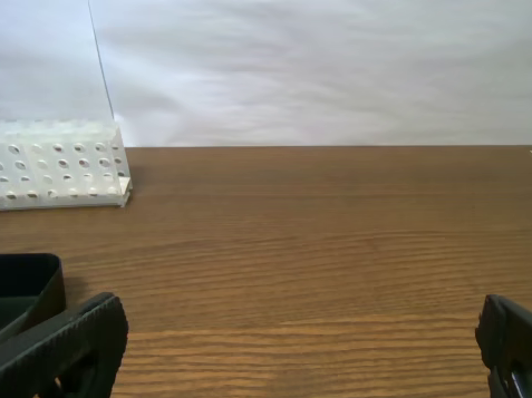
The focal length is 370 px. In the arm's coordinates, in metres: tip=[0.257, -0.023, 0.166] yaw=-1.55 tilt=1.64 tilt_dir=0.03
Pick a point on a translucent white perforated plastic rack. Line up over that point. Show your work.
Translucent white perforated plastic rack: at (23, 165)
Going straight down, the gripper lands: below the image
Offset right in the image ≈ -0.329 m
Offset up in the image ≈ 0.282 m
Image right, in the arm's axes = (cos(yaw), sin(yaw)) = (cos(-1.55), sin(-1.55)) = (0.021, -1.000)
Image up, in the arm's axes = (-sin(yaw), cos(yaw)) = (1.000, 0.021)
Move = offset right · image right + offset up · image up = -0.329 · (0.021, -1.000) + 0.282 · (1.000, 0.021) = (0.275, 0.335) m
Goal = tip + move = (0.257, -0.023) + (0.275, 0.335) = (0.532, 0.312) m
Length of the move = √(0.275² + 0.335²) = 0.433 m
Lined up already (within 0.02 m)? 0.433 ≥ 0.02, so no
